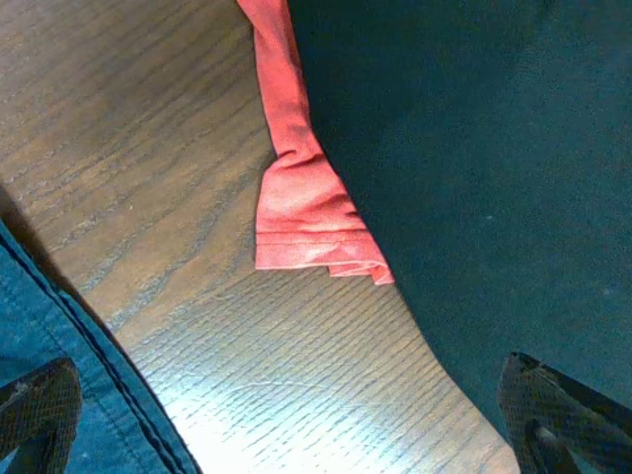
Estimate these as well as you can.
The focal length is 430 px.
Would you say point (7,171) or point (520,67) is farther from the camera?
point (520,67)
Distance between point (474,379) and point (520,67) please
I need it in centimeters. Round it.
18 cm
Give the depth of point (382,66) relative to the camera. I need it in centimeters. Round it.
23 cm
Give me the depth of point (199,224). I need it in centimeters. Round it.
21 cm
How far from the camera would you say point (474,379) is? I need it in centimeters. Round it.
25 cm
From the camera, how far is point (587,317)? I need it in centimeters. Round it.
26 cm
Camera distance of point (475,364)? I need it in centimeters. Round it.
25 cm
how far between point (475,364) and point (7,171)
I need it in centimeters. Round it.
26 cm
